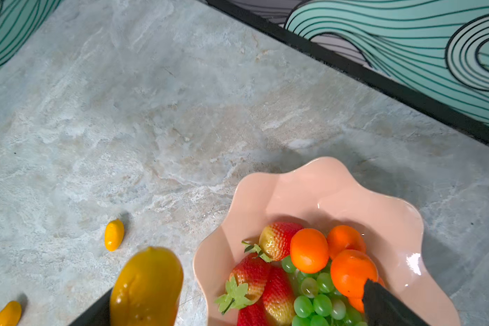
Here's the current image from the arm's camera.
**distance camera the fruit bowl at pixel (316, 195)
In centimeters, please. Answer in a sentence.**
Along the camera's viewing axis, the fruit bowl at pixel (316, 195) is 28.6 centimeters out.

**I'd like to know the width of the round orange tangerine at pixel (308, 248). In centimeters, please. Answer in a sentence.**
The width of the round orange tangerine at pixel (308, 248) is 3.8 centimeters.

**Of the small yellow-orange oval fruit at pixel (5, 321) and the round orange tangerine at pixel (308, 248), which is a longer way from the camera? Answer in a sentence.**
Between the small yellow-orange oval fruit at pixel (5, 321) and the round orange tangerine at pixel (308, 248), the more distant from the lens is the small yellow-orange oval fruit.

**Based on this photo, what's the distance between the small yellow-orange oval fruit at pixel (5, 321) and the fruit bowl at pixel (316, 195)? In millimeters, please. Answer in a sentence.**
The distance separating the small yellow-orange oval fruit at pixel (5, 321) and the fruit bowl at pixel (316, 195) is roughly 421 millimeters.

